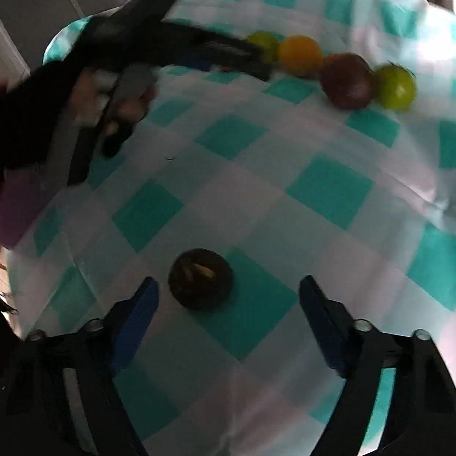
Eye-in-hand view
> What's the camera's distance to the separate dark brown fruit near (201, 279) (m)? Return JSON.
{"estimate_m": 0.130}
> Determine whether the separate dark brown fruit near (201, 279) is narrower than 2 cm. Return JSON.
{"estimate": false}
